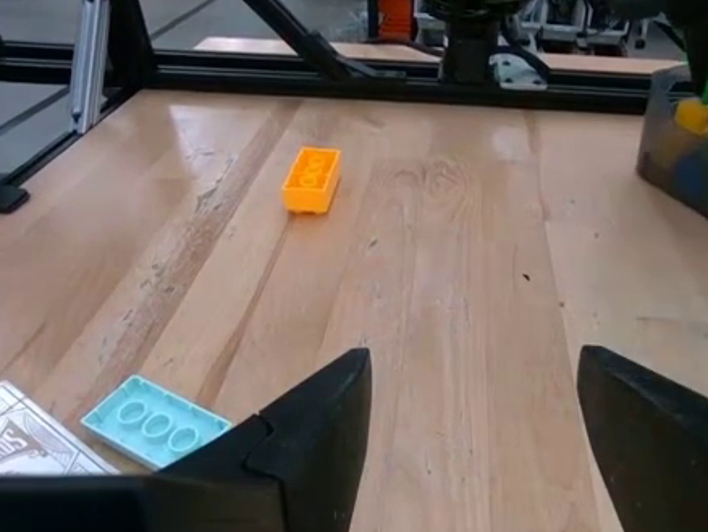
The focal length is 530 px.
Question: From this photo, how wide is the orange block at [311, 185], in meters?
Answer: Maybe 0.04 meters.

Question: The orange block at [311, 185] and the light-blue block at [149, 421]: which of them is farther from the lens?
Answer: That would be the orange block.

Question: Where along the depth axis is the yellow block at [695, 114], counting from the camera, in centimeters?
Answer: Somewhere near 39 centimeters.

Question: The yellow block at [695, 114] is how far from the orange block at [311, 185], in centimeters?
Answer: Estimated: 29 centimeters.

